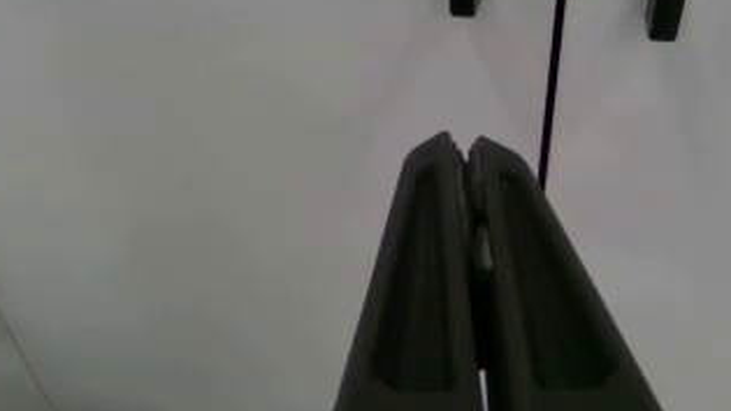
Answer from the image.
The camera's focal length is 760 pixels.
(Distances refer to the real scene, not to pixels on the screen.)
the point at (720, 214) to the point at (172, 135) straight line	0.294 m
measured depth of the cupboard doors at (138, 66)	0.401 m
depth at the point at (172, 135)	0.427 m
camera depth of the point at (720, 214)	0.373 m
